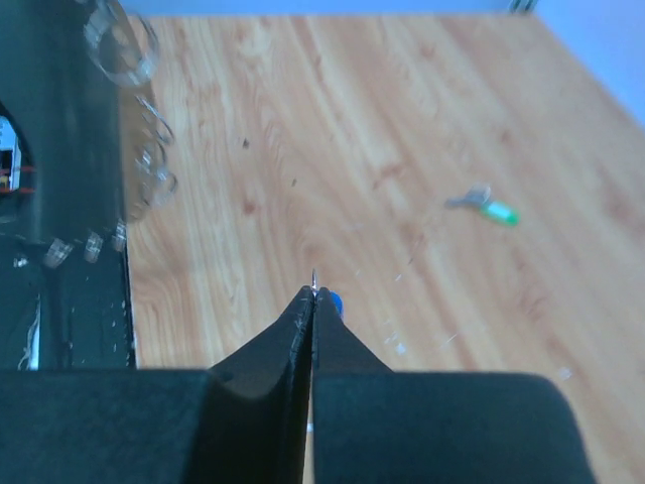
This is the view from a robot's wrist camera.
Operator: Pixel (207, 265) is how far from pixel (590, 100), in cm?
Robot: 61.2cm
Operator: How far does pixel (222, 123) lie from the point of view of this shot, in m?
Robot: 0.495m
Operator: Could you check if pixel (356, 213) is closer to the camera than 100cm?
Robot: yes
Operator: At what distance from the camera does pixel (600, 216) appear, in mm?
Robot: 505mm
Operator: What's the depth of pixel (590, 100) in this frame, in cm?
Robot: 64.0cm
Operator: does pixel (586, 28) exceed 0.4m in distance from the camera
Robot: yes
